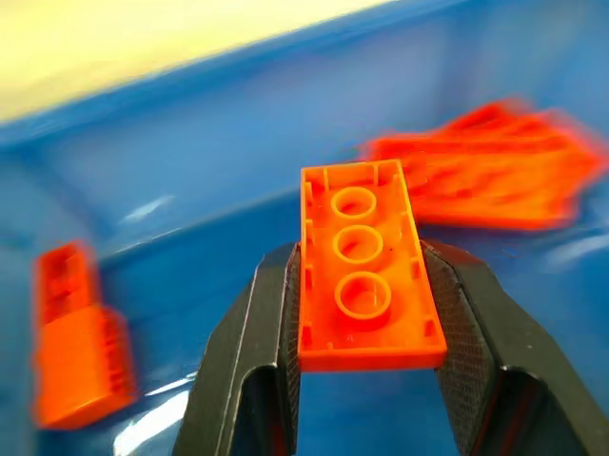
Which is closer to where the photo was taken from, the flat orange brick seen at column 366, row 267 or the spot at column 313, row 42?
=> the flat orange brick seen at column 366, row 267
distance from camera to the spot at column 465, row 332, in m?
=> 0.066 m
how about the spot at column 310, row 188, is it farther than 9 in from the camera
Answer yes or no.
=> no
